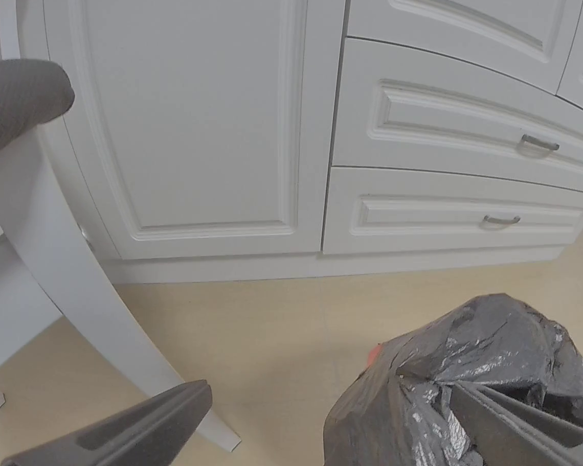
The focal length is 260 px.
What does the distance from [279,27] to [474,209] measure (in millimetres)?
470

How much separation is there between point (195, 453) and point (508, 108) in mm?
727

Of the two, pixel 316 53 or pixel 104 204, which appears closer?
pixel 316 53

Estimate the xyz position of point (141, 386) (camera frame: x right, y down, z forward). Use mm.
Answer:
(-100, 96, 145)

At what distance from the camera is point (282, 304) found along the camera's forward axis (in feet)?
1.695

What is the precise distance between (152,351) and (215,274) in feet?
1.337

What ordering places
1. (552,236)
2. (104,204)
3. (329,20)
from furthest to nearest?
(552,236), (104,204), (329,20)

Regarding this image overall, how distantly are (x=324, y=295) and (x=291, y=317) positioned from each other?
0.285 ft

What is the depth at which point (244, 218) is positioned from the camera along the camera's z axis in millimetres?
458

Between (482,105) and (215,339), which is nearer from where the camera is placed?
(482,105)

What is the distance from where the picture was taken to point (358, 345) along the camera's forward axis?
17.28 inches

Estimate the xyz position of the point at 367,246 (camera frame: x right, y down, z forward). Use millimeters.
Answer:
(150, 26, 508)

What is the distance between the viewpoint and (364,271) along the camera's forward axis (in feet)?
1.853

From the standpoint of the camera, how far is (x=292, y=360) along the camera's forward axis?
421 millimetres

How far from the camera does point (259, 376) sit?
0.399 metres

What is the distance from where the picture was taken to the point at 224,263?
524mm

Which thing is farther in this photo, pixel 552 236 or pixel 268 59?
pixel 552 236

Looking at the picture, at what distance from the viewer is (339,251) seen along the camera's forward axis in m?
0.511

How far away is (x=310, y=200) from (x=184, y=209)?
0.697 ft

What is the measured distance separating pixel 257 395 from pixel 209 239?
0.917 ft

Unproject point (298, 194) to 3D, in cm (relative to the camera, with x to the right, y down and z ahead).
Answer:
(1.1, -6.3, 43.0)

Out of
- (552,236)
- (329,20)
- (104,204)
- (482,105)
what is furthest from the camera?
(552,236)

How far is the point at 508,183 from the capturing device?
1.372 feet
